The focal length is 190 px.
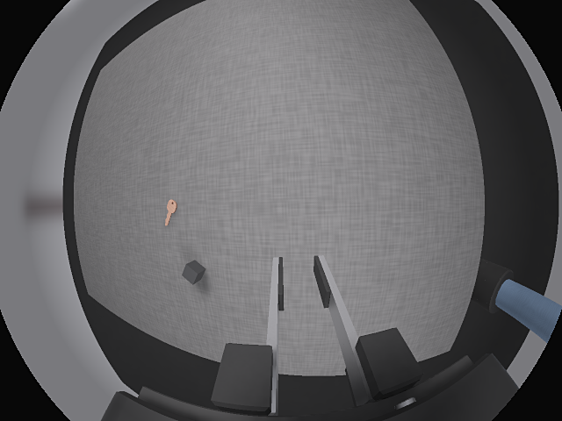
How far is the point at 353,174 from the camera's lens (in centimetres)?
20.0

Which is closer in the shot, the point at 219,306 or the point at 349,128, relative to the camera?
the point at 349,128

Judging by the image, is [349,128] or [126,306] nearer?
[349,128]

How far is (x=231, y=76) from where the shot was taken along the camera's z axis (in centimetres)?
22.1

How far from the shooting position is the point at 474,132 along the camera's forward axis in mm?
158

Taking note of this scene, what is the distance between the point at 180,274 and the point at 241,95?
0.918 feet

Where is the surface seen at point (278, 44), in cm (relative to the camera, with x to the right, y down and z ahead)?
(-0.3, -25.8, 20.6)

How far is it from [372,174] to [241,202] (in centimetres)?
16.1

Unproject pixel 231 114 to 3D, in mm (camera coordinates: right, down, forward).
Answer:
(-67, -131, 222)

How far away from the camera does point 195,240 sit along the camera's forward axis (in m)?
0.239

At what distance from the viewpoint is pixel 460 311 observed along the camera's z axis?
17.2 cm

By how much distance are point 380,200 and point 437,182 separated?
93 mm

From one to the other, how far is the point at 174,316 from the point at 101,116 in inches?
21.56

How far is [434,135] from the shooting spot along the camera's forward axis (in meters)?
0.176

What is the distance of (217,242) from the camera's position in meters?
0.233

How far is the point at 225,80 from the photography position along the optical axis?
0.730ft
